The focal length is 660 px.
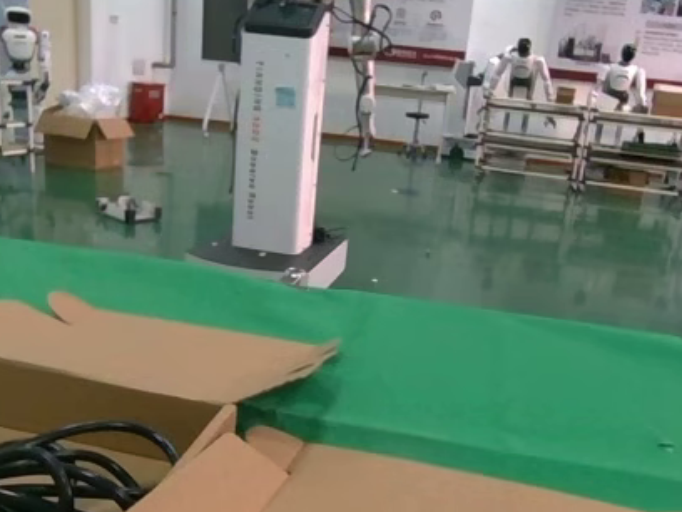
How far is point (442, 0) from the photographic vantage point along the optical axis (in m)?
6.40

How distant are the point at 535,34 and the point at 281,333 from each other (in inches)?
251.11

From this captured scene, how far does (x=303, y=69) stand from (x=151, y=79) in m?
5.09

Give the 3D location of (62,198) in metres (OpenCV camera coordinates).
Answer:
(-1.796, -0.371, 4.344)

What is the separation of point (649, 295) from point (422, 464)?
129.71 inches

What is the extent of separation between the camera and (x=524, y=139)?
6086mm

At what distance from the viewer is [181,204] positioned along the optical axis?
441.4cm

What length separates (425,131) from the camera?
6686 millimetres

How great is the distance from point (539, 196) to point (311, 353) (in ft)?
17.02

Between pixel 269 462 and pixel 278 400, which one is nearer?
pixel 269 462

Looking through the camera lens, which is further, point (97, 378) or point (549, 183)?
point (549, 183)

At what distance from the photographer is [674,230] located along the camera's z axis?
15.649ft

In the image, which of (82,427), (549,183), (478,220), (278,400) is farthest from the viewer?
(549,183)

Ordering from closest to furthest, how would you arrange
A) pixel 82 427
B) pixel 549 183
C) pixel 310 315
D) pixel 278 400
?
pixel 82 427
pixel 278 400
pixel 310 315
pixel 549 183

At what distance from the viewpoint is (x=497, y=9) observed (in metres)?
6.35

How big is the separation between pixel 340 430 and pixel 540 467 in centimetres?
15.3

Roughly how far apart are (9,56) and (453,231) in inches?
146.51

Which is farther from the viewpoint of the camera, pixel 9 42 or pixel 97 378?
pixel 9 42

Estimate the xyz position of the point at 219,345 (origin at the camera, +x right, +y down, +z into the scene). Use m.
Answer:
(-0.115, 0.086, 0.634)

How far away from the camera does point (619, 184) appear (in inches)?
231.74

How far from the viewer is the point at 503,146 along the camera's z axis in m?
6.15

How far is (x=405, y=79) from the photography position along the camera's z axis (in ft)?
21.95

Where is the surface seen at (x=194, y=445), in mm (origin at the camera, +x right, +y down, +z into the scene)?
(-84, 110, 381)
